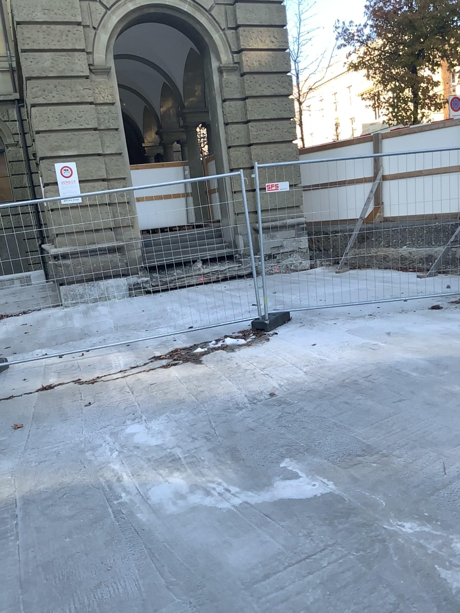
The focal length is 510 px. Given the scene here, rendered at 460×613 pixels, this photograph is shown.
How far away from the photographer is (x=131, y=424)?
3963 millimetres

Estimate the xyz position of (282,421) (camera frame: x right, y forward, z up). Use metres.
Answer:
(0.38, 3.63, -0.87)

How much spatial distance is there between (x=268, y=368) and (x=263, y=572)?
2.66 m

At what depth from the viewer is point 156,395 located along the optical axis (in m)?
4.55

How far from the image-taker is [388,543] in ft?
7.29

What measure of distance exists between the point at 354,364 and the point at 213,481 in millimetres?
2051

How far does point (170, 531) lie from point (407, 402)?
194 centimetres

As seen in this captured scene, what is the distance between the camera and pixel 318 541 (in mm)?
2307

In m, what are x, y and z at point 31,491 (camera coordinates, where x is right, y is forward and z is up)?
(-1.22, 3.15, -1.18)

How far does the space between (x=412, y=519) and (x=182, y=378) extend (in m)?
2.90

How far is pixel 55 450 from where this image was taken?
368 centimetres

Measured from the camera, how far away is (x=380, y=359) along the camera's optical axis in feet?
15.0

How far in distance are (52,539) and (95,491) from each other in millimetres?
429

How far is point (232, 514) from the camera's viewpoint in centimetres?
260

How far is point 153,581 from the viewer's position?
2.20 metres

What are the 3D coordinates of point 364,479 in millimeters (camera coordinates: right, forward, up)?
(728, 2740, -965)

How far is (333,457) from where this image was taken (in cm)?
302
